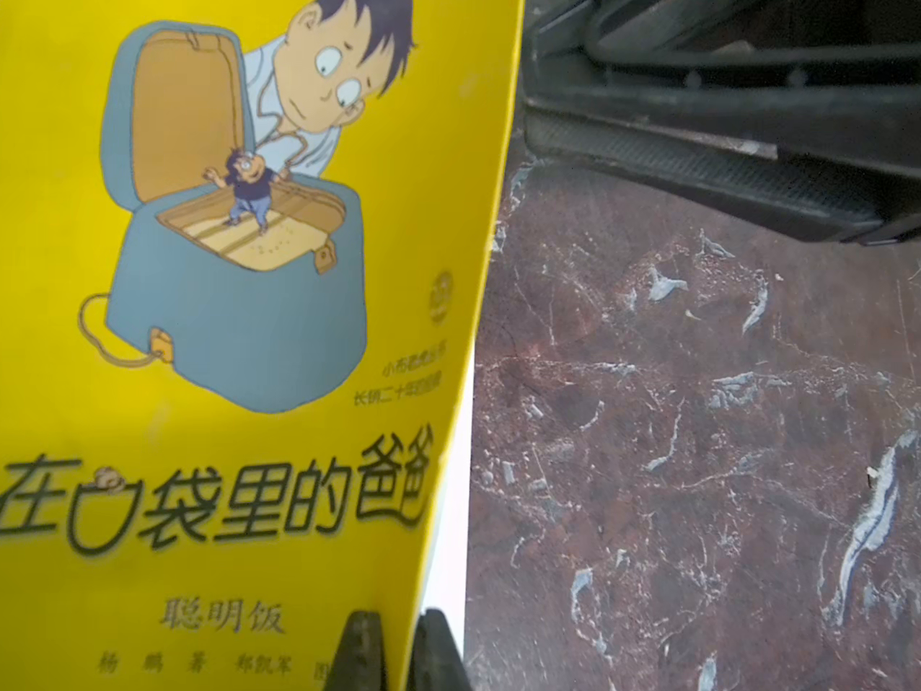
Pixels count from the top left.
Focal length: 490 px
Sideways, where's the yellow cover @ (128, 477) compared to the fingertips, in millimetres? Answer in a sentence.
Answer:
I'd say 60 mm left.
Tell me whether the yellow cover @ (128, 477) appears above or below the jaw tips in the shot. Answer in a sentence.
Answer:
In the shot, the yellow cover @ (128, 477) is above the jaw tips.
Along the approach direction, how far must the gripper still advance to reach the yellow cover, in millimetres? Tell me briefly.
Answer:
24 mm in the pointing direction.
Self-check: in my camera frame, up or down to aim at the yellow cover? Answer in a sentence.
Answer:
Shift up.
